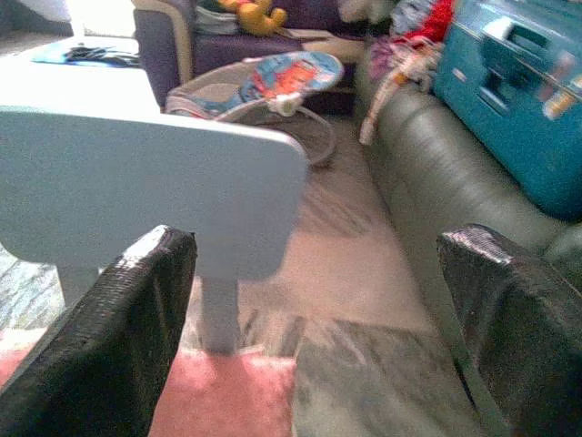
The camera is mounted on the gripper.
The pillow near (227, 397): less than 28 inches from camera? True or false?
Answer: True
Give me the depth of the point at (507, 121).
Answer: Around 26.6 inches
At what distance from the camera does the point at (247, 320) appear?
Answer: Around 34.3 inches
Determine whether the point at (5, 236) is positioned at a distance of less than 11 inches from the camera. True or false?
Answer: False
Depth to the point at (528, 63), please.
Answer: Around 24.7 inches
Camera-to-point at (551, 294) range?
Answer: Around 2.6 inches
